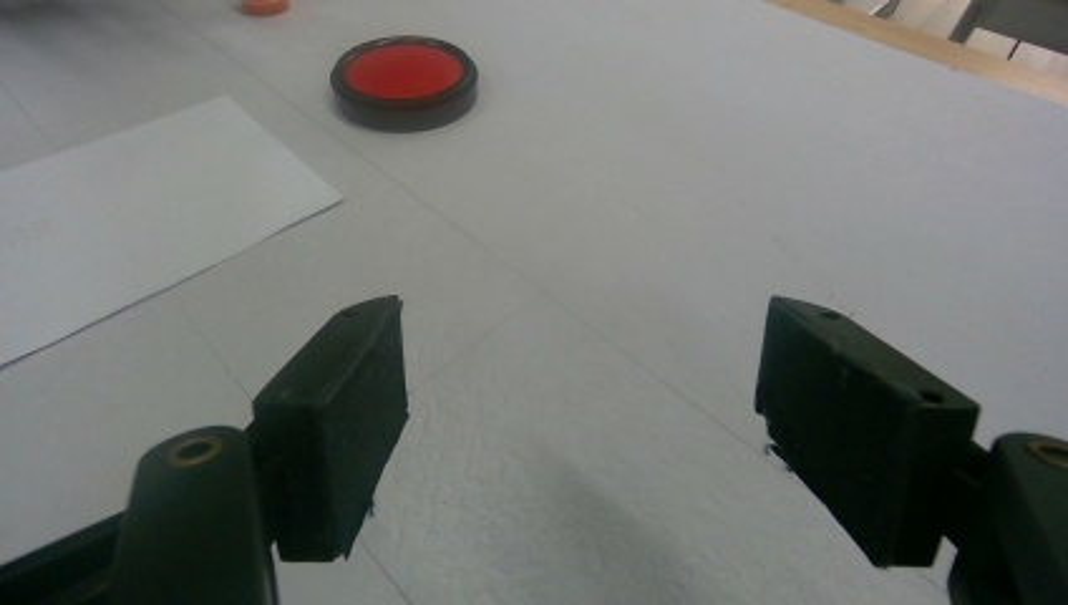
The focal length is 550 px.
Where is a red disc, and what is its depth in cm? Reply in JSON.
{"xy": [401, 69], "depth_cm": 26.1}
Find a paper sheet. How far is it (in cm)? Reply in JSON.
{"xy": [132, 210], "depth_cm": 20.7}
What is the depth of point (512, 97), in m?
0.271
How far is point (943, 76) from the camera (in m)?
0.306
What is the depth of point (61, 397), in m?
0.156
